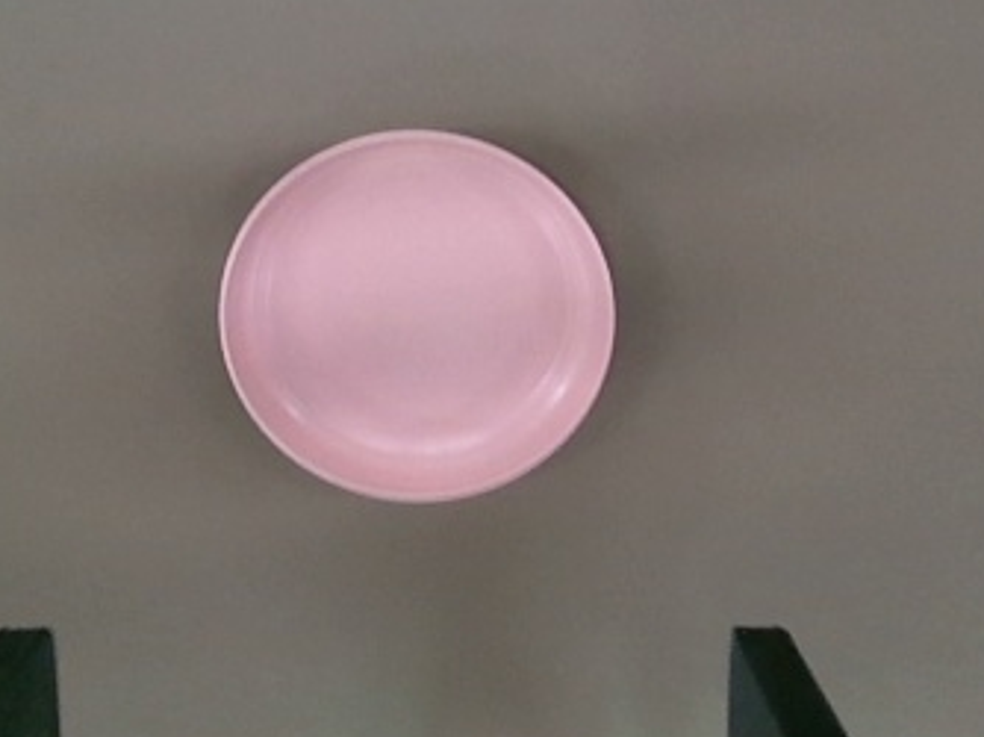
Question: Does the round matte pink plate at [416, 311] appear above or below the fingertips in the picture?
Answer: above

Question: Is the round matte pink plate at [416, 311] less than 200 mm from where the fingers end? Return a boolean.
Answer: false

